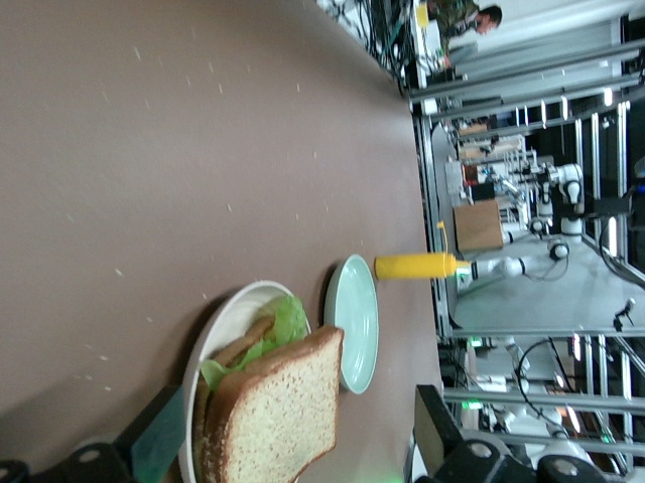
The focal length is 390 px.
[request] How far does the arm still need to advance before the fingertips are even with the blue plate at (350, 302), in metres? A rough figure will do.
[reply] 0.44
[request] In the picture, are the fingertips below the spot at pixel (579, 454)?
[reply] no
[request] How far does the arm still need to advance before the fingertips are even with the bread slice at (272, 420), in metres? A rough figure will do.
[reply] 0.10
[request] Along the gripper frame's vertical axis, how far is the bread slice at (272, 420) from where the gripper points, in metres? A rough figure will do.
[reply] 0.07 down
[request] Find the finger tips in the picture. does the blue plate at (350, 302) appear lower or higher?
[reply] higher
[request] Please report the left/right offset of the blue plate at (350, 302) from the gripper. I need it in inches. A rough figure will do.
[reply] 2 right
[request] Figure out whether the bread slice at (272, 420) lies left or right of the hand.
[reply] left
